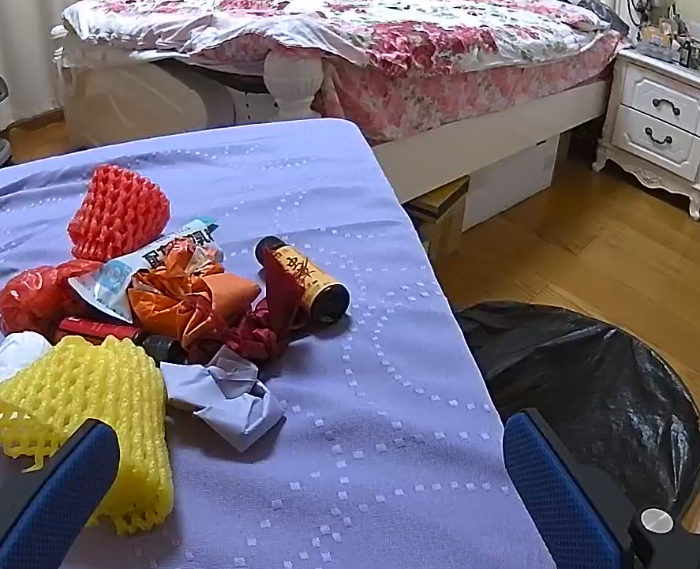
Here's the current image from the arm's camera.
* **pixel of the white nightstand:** (x=666, y=123)
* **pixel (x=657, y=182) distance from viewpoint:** 169.7 centimetres
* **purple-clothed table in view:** yep
